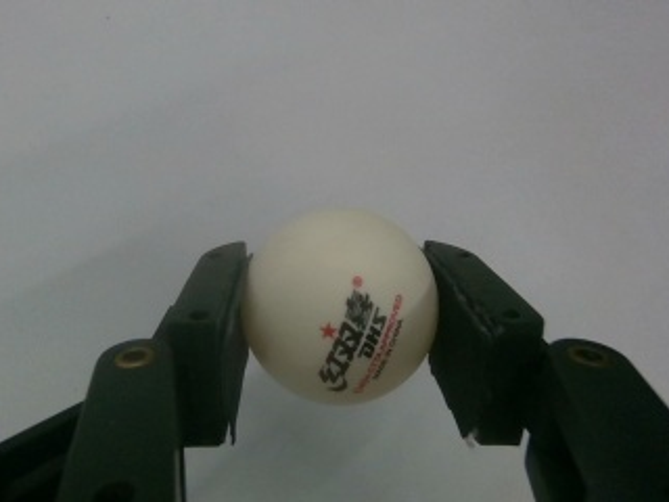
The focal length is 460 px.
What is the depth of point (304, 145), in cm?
19.4
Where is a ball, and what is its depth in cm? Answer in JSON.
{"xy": [341, 306], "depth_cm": 6.9}
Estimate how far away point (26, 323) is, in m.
0.14
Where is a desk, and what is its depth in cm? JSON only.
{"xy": [57, 126], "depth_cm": 17.6}
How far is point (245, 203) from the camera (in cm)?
17.6
